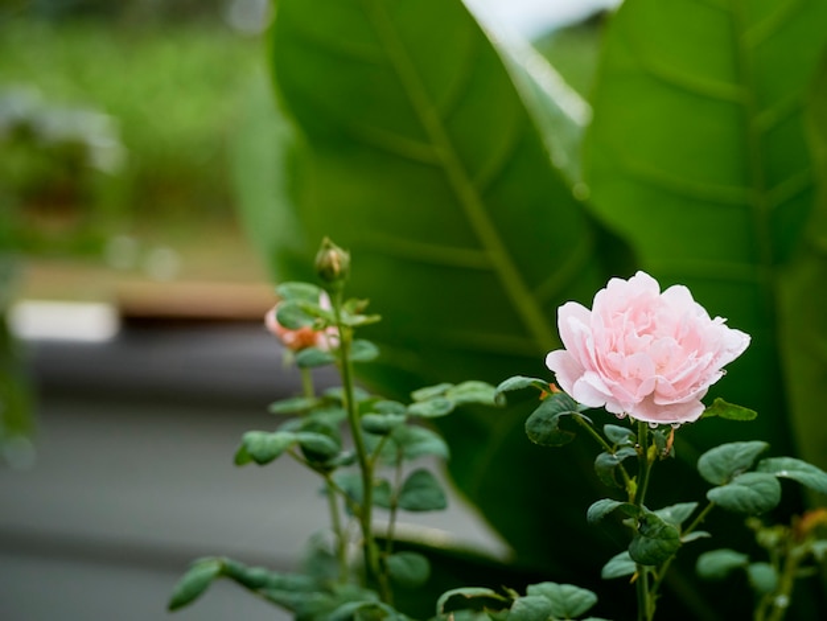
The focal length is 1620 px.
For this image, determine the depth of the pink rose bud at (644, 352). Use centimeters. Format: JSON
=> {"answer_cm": 56.5}
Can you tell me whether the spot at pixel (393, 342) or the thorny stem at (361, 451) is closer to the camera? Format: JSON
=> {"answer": "thorny stem at (361, 451)"}
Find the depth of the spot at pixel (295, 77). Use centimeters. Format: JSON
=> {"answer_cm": 89.1}
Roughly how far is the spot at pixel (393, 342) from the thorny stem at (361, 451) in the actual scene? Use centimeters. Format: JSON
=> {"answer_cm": 21.1}
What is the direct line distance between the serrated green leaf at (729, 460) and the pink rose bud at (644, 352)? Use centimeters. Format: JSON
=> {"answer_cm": 12.4}
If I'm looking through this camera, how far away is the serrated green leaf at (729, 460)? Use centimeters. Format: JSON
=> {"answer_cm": 66.8}
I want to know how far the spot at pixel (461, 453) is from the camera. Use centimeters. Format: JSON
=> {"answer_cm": 96.7}
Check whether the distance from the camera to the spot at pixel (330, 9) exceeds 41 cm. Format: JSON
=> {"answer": true}
